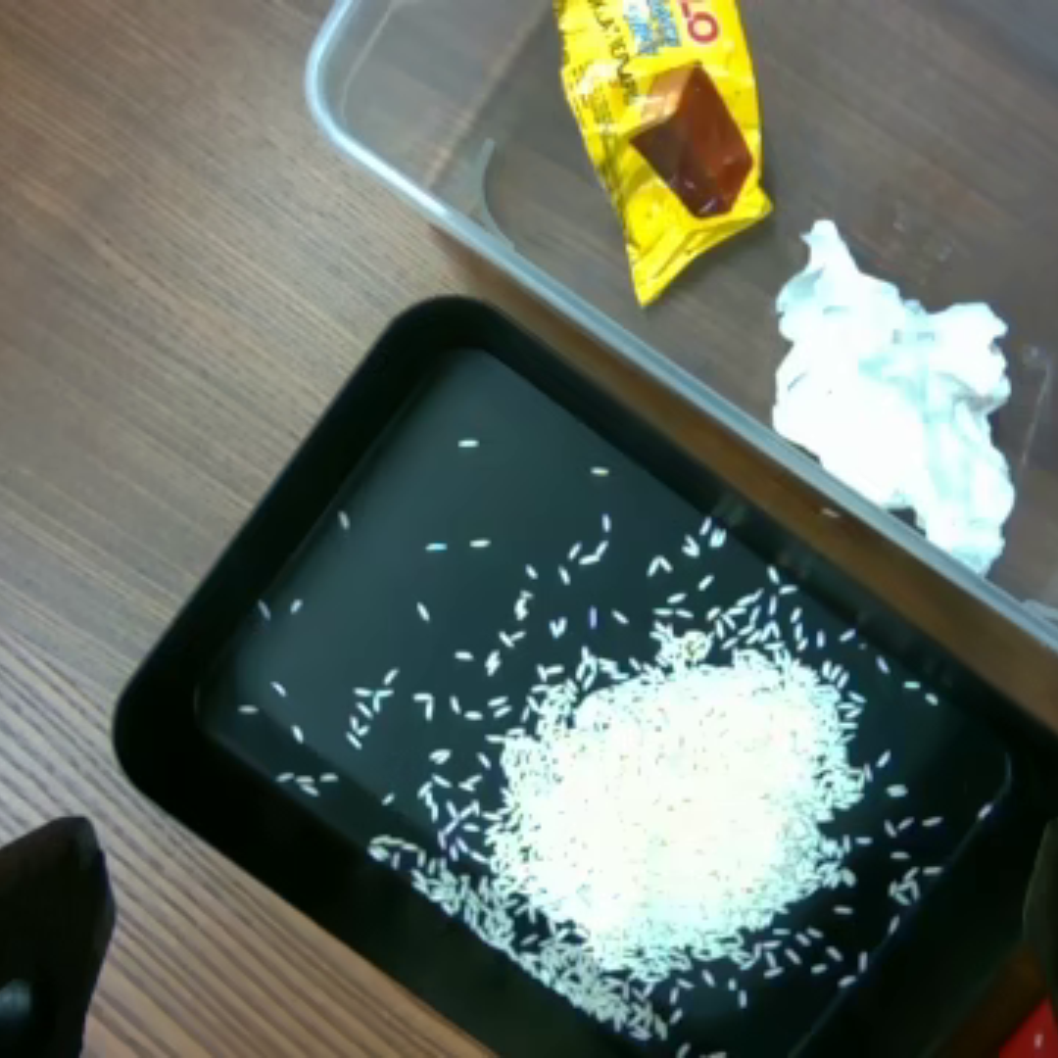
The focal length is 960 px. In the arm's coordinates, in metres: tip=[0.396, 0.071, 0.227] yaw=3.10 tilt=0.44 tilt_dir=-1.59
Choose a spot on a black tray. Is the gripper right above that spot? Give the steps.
Black tray: pixel (468, 451)
Where the gripper would land: (580, 617)
Error right in the picture ≈ -0.039 m
Error up in the picture ≈ 0.056 m
Picture right, in the arm's axes = (cos(yaw), sin(yaw)) = (cos(3.10), sin(3.10)) = (-0.999, 0.042)
Picture up, in the arm's axes = (-sin(yaw), cos(yaw)) = (-0.042, -0.999)
Move = error right × picture right + error up × picture up = -0.039 × (-0.999, 0.042) + 0.056 × (-0.042, -0.999) = (0.037, -0.058) m
Target = tip + move = (0.396, 0.071) + (0.037, -0.058) = (0.433, 0.013) m
Length of the move = √(0.037² + (-0.058)²) = 0.069 m
Lined up (within 0.02 m)? 0.069 ≥ 0.02, so no
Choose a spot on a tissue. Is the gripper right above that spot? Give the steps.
Tissue: pixel (891, 371)
Where the gripper would land: (580, 617)
Error right in the picture ≈ 0.096 m
Error up in the picture ≈ 0.081 m
Picture right, in the arm's axes = (cos(yaw), sin(yaw)) = (cos(3.10), sin(3.10)) = (-0.999, 0.042)
Picture up, in the arm's axes = (-sin(yaw), cos(yaw)) = (-0.042, -0.999)
Move = error right × picture right + error up × picture up = 0.096 × (-0.999, 0.042) + 0.081 × (-0.042, -0.999) = (-0.099, -0.077) m
Target = tip + move = (0.396, 0.071) + (-0.099, -0.077) = (0.297, -0.006) m
Length of the move = √((-0.099)² + (-0.077)²) = 0.125 m
Lined up (within 0.02 m)? 0.125 ≥ 0.02, so no
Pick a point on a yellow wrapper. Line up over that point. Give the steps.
Yellow wrapper: pixel (656, 60)
Where the gripper would land: (580, 617)
Error right in the picture ≈ 0.020 m
Error up in the picture ≈ 0.166 m
Picture right, in the arm's axes = (cos(yaw), sin(yaw)) = (cos(3.10), sin(3.10)) = (-0.999, 0.042)
Picture up, in the arm's axes = (-sin(yaw), cos(yaw)) = (-0.042, -0.999)
Move = error right × picture right + error up × picture up = 0.020 × (-0.999, 0.042) + 0.166 × (-0.042, -0.999) = (-0.027, -0.165) m
Target = tip + move = (0.396, 0.071) + (-0.027, -0.165) = (0.369, -0.094) m
Length of the move = √((-0.027)² + (-0.165)²) = 0.167 m
Lined up already (within 0.02 m)? 0.167 ≥ 0.02, so no
